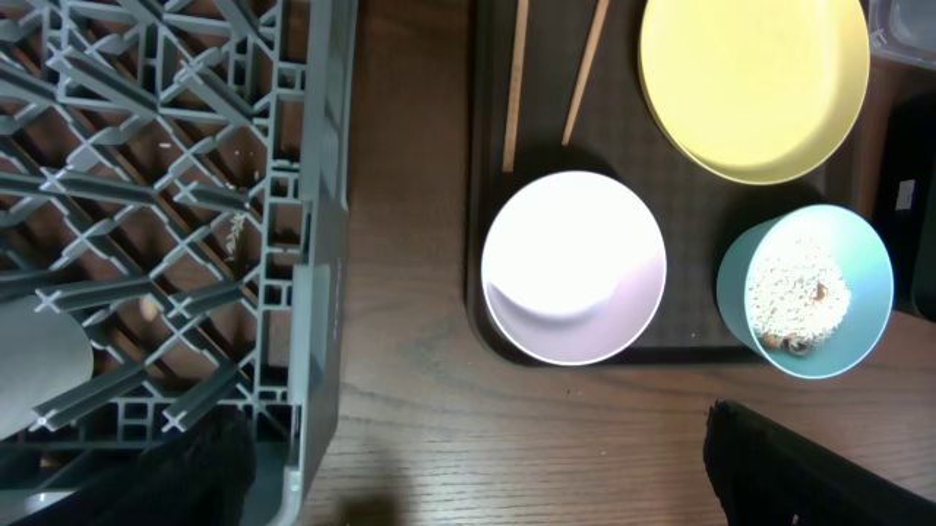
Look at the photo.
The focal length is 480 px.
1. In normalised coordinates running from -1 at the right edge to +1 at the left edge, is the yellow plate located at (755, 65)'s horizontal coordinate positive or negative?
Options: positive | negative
negative
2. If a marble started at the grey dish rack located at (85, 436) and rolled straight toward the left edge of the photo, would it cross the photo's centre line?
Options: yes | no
no
